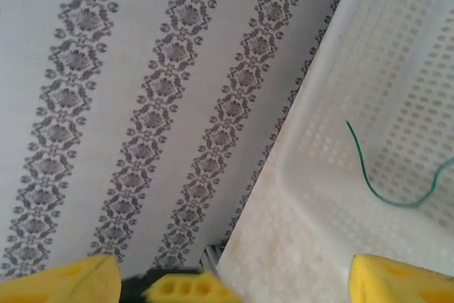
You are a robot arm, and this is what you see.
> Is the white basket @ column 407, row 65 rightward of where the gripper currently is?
Yes
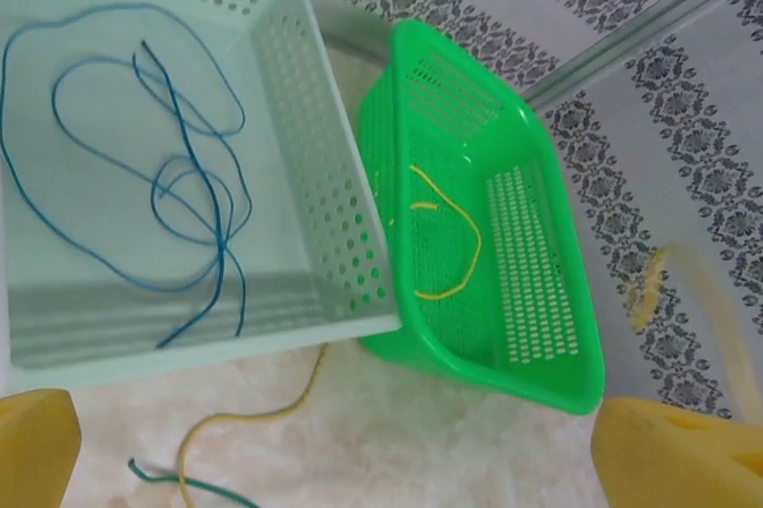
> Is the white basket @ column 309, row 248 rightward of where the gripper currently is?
No
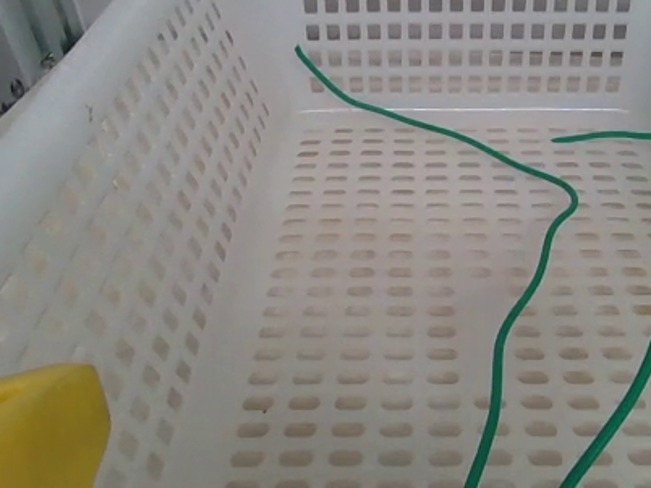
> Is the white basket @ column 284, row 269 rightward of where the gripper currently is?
No
